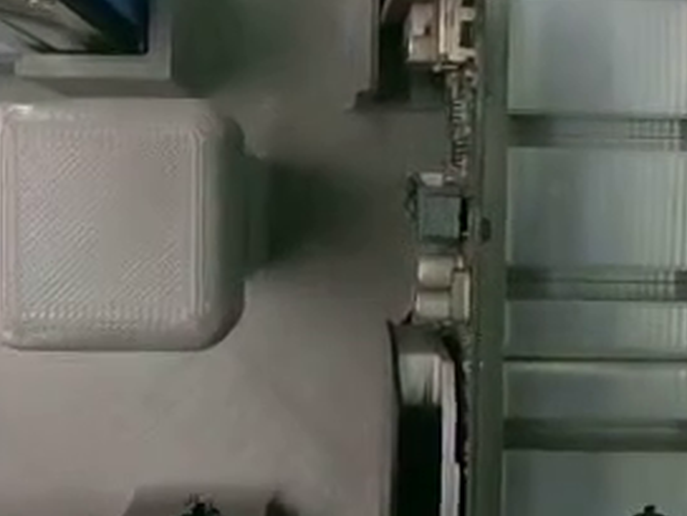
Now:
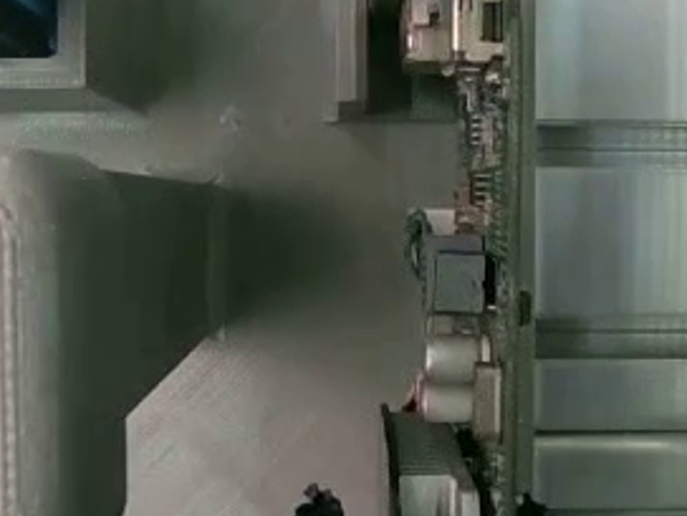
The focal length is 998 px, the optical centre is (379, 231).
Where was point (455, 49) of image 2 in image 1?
[442, 52]
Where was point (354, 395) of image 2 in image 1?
[366, 317]
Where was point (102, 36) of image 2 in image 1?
[180, 40]
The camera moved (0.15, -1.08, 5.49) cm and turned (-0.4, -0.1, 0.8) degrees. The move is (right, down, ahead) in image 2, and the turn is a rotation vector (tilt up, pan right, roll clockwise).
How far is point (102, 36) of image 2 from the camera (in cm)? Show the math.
In image 1: (180, 40)
Lens distortion: small
With the camera's turn undone = (180, 40) rotated by (0.4, 0.1, -0.8) degrees = (179, 36)
Shift in x = 179 − 102 = 77 px
Pixels from centre = 179 − 379 = -200 px
Depth = (focal length × move right − pixels from centre × move ahead) ÷ shift = (998 × 0.15 − (-200) × 5.49) ÷ 77 = (149.7 − (-1098)) ÷ 77 = 1247.7 ÷ 77 = 16.2 cm
